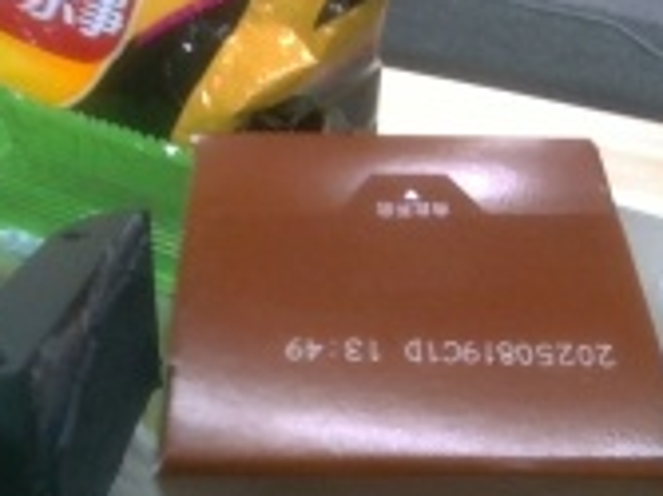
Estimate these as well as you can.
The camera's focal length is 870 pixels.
The carton at (414,307): more than 3.9 cm from the lens or not?
yes
What's farther from the viewpoint: point (541,176) or point (244,89)? Tell me briefly.
It would be point (244,89).
What's the depth to point (236,25) in cm? Tell me briefly.
Roughly 16.3 cm.
Between the carton at (414,307) and point (363,462), what's the distance in cm? Tell me briefly.
Around 1.4 cm.
depth from camera for point (21,224)
Answer in cm. Tell me briefly.
Roughly 17.1 cm from the viewpoint.
how far is it point (21,224) to point (617,184)
Answer in cm. Tell me briefly.
It's about 26.6 cm.
